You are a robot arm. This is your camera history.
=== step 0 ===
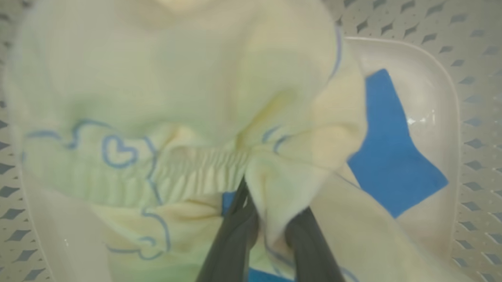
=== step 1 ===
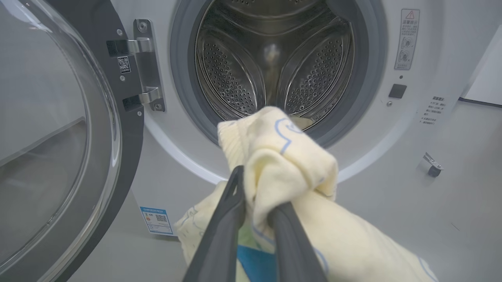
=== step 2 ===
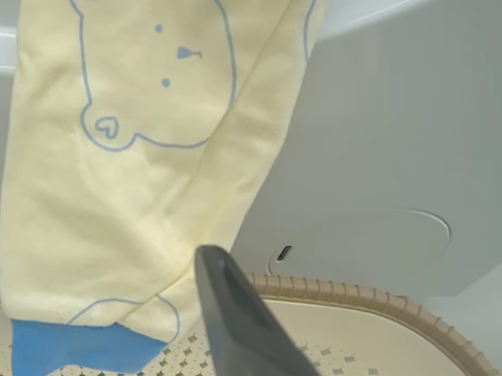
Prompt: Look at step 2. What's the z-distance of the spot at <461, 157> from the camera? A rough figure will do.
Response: 12 inches

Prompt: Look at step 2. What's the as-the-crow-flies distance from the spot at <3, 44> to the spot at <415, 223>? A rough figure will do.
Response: 11 inches

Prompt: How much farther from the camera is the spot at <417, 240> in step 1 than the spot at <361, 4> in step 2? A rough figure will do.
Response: 19 inches

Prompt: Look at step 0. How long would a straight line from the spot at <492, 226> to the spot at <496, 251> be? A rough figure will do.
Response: 1 inch

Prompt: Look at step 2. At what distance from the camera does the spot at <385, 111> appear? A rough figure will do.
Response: 10 inches

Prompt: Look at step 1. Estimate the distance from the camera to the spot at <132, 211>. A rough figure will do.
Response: 18 inches

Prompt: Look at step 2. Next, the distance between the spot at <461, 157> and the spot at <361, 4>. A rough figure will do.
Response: 5 inches

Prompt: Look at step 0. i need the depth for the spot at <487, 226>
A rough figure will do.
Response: 6 inches

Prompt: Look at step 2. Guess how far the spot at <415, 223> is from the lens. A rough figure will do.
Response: 14 inches

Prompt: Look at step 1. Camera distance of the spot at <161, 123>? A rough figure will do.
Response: 13 inches

